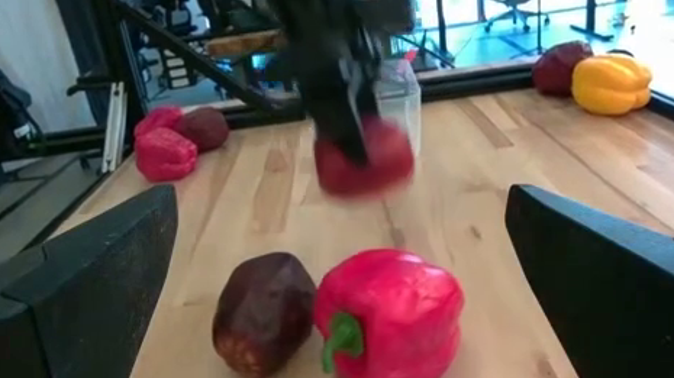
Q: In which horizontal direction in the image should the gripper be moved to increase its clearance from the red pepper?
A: Left
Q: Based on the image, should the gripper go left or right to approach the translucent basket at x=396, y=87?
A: Right
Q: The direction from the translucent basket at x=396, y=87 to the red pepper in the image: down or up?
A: Down
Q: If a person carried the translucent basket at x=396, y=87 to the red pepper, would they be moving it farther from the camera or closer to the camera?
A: Closer
